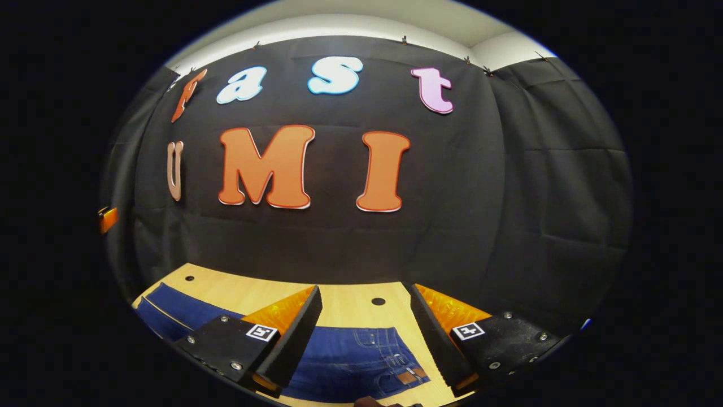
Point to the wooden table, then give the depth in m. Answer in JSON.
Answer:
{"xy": [254, 291], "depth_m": 0.558}

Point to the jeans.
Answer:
(344, 362)

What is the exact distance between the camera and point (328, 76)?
457mm

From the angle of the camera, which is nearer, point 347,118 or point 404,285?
point 347,118

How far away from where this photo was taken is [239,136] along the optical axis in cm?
46.8

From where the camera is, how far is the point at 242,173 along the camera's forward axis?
1.652 feet

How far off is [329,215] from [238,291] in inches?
20.92

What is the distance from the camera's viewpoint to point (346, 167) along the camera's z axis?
550 millimetres

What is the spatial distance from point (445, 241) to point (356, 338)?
0.531 metres

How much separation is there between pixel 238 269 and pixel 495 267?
120.7 cm

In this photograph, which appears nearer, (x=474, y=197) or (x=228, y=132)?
(x=228, y=132)

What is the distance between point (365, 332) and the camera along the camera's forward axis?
1.357 ft

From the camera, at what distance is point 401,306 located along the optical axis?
1.881 ft

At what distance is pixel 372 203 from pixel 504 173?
2.164ft

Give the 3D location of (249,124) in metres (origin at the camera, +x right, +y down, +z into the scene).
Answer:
(-0.385, -0.322, 0.465)

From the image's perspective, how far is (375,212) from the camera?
603 millimetres

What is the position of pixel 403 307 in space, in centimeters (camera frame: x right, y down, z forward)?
(15.1, 41.5, 56.0)

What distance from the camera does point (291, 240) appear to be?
589 millimetres

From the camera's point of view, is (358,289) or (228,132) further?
(358,289)
